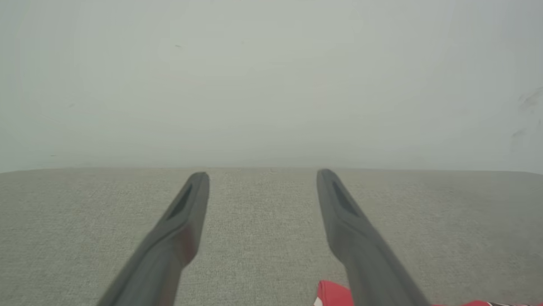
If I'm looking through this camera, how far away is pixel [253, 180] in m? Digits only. 0.42
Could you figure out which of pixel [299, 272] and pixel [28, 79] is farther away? pixel [28, 79]
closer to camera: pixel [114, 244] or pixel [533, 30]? pixel [114, 244]
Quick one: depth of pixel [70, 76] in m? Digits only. 0.50
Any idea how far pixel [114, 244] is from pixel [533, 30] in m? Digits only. 0.88
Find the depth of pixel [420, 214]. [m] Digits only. 0.36
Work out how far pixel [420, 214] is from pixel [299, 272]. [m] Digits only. 0.20
